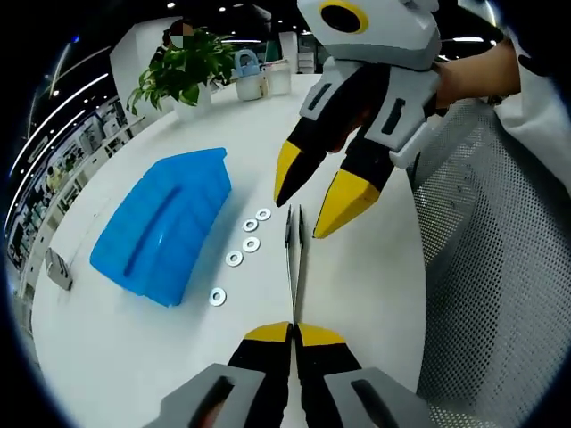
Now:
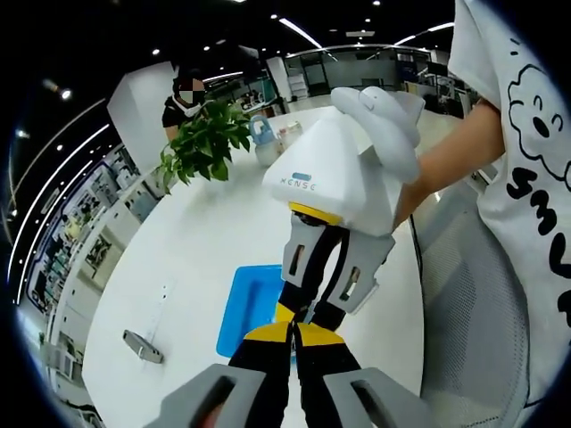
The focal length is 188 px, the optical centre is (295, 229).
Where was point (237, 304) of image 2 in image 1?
[142, 206]
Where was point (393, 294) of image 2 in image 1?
[375, 221]
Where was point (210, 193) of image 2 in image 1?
[179, 123]
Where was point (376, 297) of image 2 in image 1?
hidden
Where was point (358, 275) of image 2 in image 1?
moved
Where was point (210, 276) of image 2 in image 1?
hidden
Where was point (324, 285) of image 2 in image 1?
[262, 193]
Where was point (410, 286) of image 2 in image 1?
[403, 216]
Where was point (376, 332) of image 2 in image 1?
[337, 277]
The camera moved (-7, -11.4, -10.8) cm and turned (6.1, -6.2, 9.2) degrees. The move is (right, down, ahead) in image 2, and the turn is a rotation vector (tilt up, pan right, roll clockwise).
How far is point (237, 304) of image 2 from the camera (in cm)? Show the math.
Match in image 1: (142, 206)
Lens distortion: too large to triangulate
Depth ≈ 30.7 cm
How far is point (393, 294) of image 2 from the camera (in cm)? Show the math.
Match in image 1: (375, 221)
Lens distortion: too large to triangulate
Depth ≈ 27.3 cm
